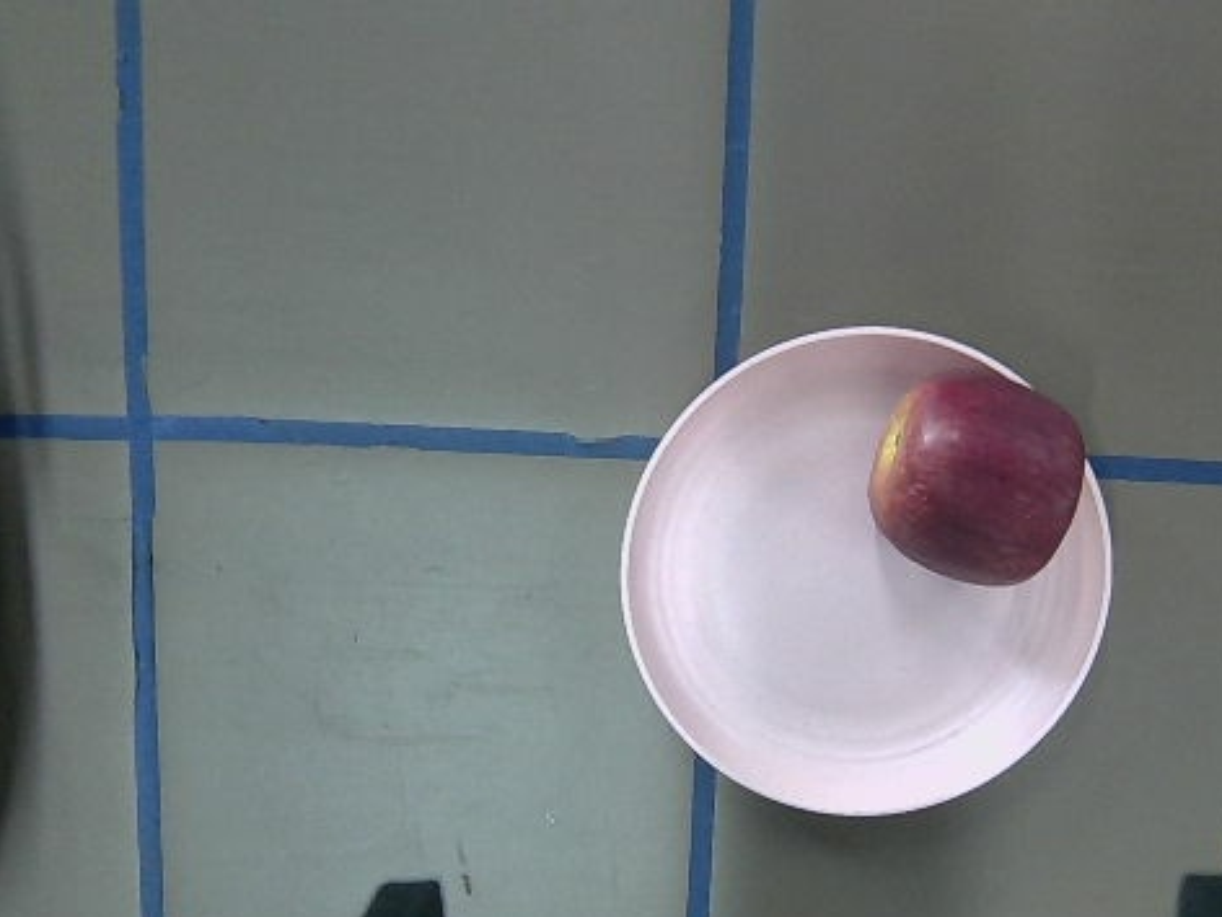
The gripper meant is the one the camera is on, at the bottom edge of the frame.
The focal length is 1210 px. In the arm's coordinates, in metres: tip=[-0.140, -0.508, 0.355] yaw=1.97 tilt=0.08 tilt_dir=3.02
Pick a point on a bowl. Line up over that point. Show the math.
Bowl: at (845, 679)
Going straight down, the gripper lands at: (734, 595)
Error right in the picture ~ 0.046 m
Error up in the picture ~ -0.037 m
Picture right, in the arm's axes = (cos(yaw), sin(yaw)) = (cos(1.97), sin(1.97)) = (-0.389, 0.921)
Picture up, in the arm's axes = (-sin(yaw), cos(yaw)) = (-0.921, -0.389)
Move = error right * picture right + error up * picture up = 0.046 * (-0.389, 0.921) + (-0.037) * (-0.921, -0.389) = (0.016, 0.057) m
Target = tip + move = (-0.140, -0.508) + (0.016, 0.057) = (-0.124, -0.451) m
Distance to move = sqrt(0.016**2 + 0.057**2) = 0.059 m
Lined up before the move (within 0.02 m)? 0.059 >= 0.02, so no
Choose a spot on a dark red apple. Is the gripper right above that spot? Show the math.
Dark red apple: at (977, 472)
Going straight down, the gripper lands at: (734, 595)
Error right in the picture ~ 0.085 m
Error up in the picture ~ 0.051 m
Picture right, in the arm's axes = (cos(yaw), sin(yaw)) = (cos(1.97), sin(1.97)) = (-0.389, 0.921)
Picture up, in the arm's axes = (-sin(yaw), cos(yaw)) = (-0.921, -0.389)
Move = error right * picture right + error up * picture up = 0.085 * (-0.389, 0.921) + 0.051 * (-0.921, -0.389) = (-0.080, 0.058) m
Target = tip + move = (-0.140, -0.508) + (-0.080, 0.058) = (-0.220, -0.450) m
Distance to move = sqrt((-0.080)**2 + 0.058**2) = 0.099 m
Lined up (within 0.02 m)? 0.099 >= 0.02, so no
